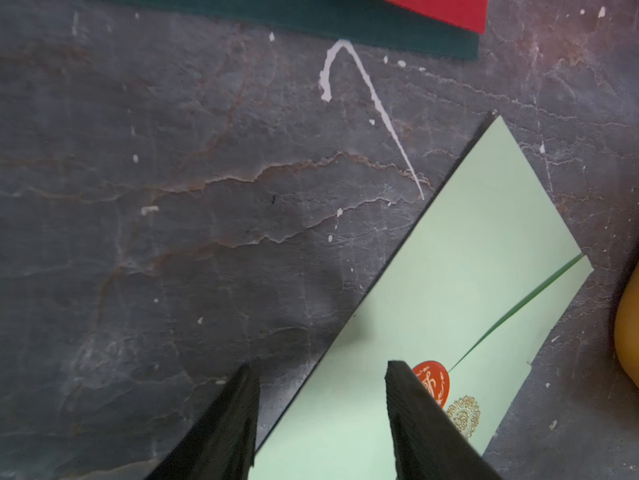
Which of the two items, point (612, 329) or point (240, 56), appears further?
point (612, 329)

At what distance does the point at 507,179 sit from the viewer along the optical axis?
5.01 inches

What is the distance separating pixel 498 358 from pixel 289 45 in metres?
0.165

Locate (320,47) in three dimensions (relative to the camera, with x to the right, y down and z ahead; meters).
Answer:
(0.000, -0.063, 0.092)

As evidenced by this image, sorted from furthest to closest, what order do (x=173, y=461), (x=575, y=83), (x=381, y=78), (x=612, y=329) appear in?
(x=612, y=329)
(x=575, y=83)
(x=381, y=78)
(x=173, y=461)

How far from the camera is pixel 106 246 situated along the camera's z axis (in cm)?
8.0

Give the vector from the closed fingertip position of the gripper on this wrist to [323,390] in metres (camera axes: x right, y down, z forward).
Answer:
(0.001, 0.009, 0.012)

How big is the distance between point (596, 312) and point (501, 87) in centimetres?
14.4

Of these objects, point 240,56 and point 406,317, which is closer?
point 240,56

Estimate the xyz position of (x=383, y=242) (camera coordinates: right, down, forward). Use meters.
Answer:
(0.026, 0.001, 0.110)

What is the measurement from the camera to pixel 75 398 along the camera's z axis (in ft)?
0.270

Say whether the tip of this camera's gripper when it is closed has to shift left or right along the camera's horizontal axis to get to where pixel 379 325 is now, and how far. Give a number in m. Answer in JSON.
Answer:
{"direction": "right", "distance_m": 0.024}

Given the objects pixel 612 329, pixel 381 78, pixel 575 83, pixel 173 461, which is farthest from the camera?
pixel 612 329

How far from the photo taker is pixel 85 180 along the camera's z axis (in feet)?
0.250

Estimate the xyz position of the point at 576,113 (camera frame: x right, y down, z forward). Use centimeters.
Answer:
(13.6, -6.3, 13.8)

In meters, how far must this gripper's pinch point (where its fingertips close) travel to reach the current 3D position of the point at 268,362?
0.020

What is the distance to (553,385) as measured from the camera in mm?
158

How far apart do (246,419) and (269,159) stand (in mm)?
78

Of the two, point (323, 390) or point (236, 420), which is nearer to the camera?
point (236, 420)

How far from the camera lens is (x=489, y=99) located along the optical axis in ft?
0.389

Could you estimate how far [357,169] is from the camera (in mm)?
102

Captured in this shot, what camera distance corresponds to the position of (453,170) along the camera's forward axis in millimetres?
117

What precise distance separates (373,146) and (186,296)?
3.29 inches

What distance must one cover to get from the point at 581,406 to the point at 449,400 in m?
0.111

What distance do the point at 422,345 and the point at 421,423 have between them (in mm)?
58

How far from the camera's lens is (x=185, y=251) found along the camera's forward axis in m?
0.087

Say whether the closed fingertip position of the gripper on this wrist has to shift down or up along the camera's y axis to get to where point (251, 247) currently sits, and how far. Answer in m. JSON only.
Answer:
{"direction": "up", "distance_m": 0.045}
